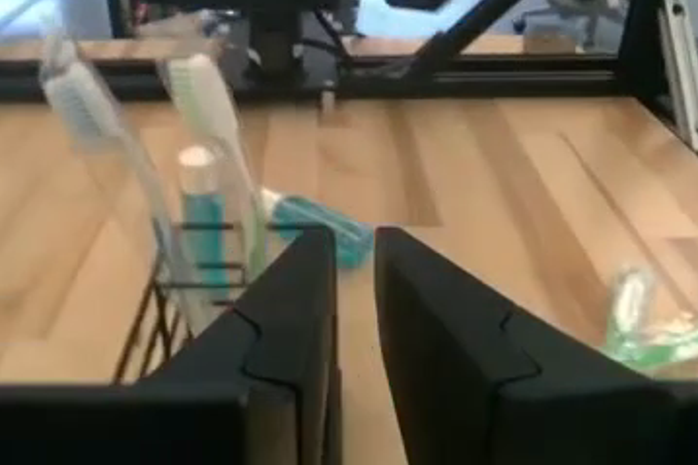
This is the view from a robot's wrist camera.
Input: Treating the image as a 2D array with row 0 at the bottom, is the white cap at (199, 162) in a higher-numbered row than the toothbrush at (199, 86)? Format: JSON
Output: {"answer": "no"}
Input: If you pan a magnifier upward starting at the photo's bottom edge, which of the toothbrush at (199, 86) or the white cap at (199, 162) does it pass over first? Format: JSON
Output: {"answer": "the white cap"}
